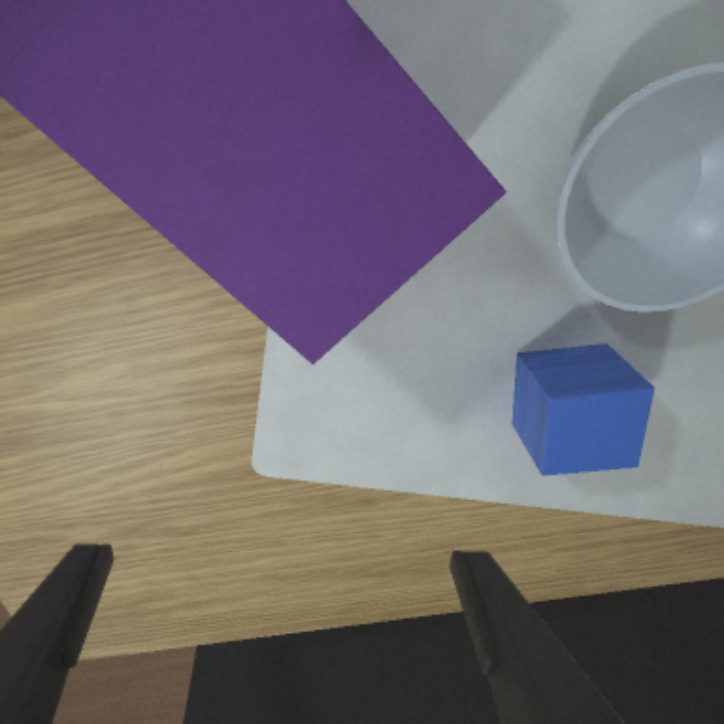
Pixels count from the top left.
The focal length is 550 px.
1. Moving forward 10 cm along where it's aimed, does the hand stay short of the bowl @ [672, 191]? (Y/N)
Y
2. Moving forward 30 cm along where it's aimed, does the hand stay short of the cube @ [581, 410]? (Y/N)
N
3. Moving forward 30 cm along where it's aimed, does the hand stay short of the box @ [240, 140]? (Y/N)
N
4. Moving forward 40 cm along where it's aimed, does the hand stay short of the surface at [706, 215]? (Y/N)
N
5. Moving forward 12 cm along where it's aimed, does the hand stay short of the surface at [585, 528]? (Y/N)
Y
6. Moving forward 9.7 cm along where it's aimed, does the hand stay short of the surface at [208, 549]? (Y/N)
Y
